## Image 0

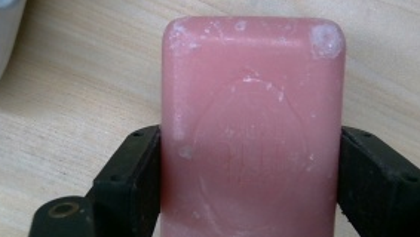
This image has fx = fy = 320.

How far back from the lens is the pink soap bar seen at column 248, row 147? 0.082 m
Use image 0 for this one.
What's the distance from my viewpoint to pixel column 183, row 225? 0.085 m
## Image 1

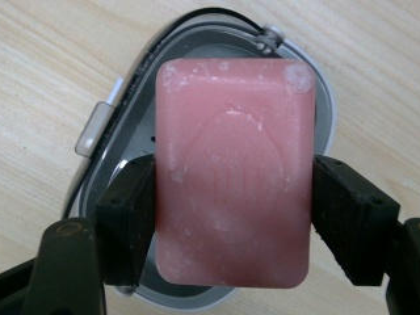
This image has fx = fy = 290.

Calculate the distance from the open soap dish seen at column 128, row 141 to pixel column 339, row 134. 0.122 m
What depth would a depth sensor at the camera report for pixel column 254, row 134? 0.081 m
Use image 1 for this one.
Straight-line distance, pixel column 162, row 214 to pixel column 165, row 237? 0.007 m
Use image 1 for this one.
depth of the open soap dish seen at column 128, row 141 0.126 m
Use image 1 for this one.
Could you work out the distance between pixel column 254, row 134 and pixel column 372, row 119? 0.123 m
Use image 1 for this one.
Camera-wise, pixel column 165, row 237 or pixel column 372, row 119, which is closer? pixel column 165, row 237
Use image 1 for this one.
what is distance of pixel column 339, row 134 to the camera 0.171 m
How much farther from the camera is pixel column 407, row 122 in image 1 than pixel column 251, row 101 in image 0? 0.089 m
